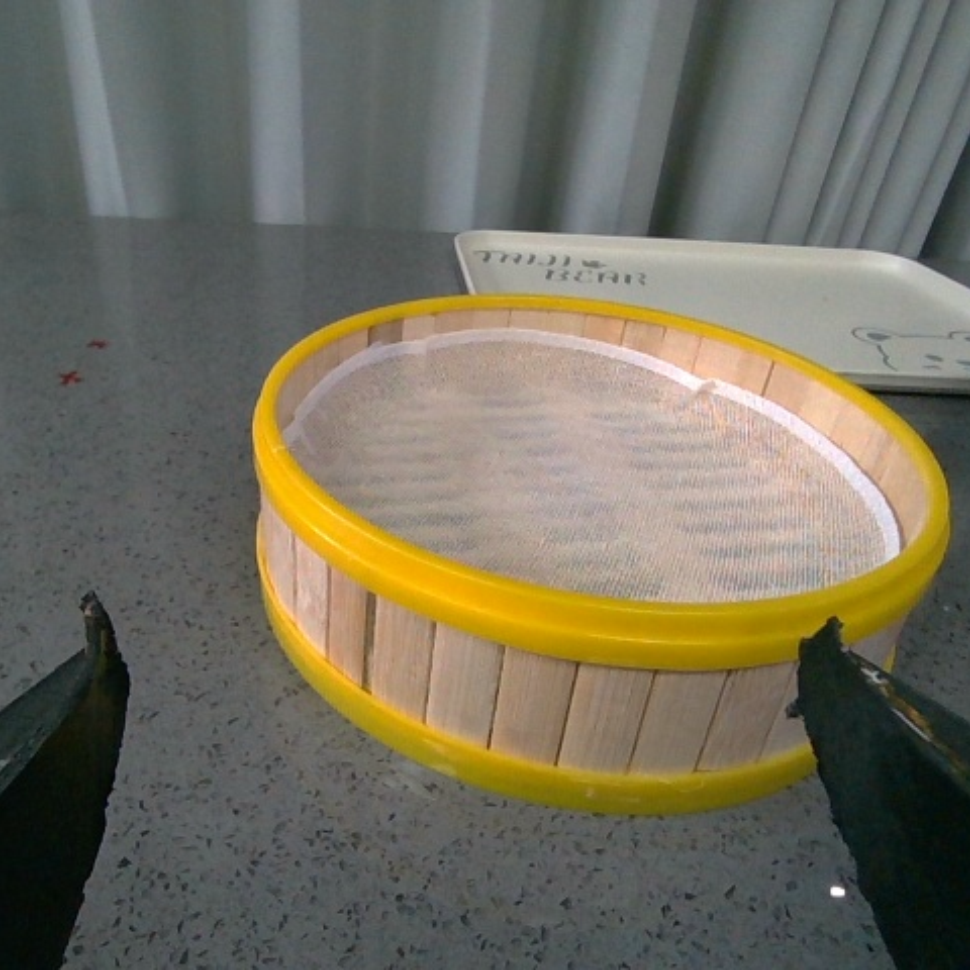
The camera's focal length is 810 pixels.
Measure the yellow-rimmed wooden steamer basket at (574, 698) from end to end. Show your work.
True size: about 17.2 cm
Edges: (259, 481), (902, 624)
Apparent size = sqrt((902 - 259)^2 + (624 - 481)^2) = 659 px
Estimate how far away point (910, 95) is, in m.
0.640
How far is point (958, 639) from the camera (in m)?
0.276
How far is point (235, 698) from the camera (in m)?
0.237
